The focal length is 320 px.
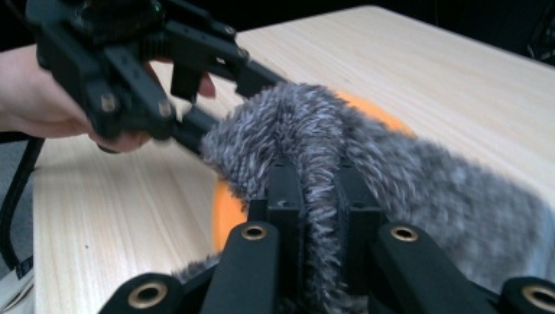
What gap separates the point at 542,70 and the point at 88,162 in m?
0.553

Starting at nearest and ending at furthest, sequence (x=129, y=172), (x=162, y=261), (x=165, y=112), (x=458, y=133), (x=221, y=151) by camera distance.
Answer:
(x=221, y=151), (x=165, y=112), (x=162, y=261), (x=129, y=172), (x=458, y=133)

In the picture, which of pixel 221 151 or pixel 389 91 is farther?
pixel 389 91

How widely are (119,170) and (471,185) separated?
27.1 cm

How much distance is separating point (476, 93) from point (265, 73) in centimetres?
30.7

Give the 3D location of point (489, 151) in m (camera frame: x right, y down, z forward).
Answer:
(0.197, -0.005, 0.289)

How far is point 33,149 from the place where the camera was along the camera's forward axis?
10.48 inches

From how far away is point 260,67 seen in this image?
0.184 m

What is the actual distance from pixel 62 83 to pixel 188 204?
0.126 metres

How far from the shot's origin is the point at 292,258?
7.5 centimetres

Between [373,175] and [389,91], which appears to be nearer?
[373,175]

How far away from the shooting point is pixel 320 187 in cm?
8.4

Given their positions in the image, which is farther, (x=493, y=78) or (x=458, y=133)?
(x=493, y=78)

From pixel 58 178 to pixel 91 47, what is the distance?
17.2 cm

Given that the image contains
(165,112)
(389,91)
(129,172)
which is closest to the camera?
(165,112)

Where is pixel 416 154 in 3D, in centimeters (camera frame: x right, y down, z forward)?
(4.0, -0.1, 9.0)

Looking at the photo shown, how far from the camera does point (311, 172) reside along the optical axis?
0.085 m

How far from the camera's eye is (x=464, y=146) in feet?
0.965

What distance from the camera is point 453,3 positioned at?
1307 mm

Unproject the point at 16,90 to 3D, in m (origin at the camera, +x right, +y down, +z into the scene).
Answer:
(-0.149, -0.038, 0.179)

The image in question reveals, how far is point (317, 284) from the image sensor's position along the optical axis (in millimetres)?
78

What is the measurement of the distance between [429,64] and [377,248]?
0.435 metres

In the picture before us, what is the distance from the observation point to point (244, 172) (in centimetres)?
9.9
